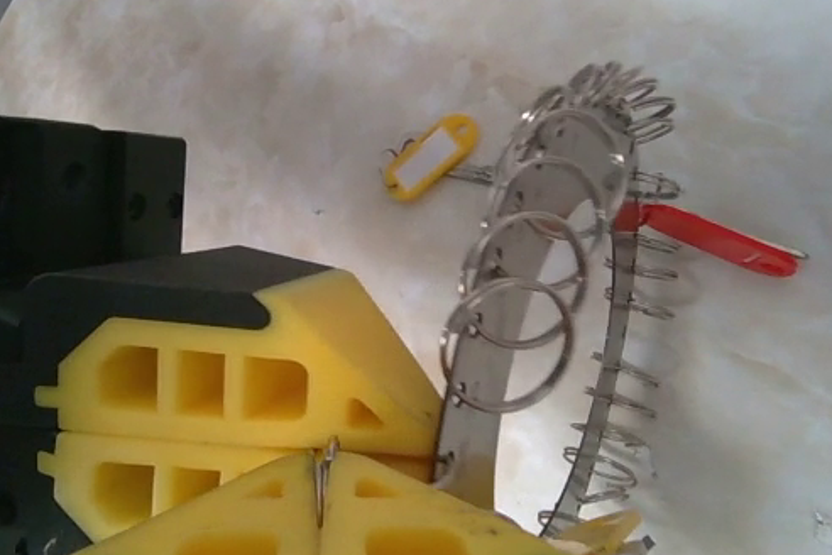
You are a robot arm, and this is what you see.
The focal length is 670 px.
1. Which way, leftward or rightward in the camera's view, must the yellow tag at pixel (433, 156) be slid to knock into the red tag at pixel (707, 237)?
rightward
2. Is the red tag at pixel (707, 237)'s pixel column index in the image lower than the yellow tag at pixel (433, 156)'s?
no
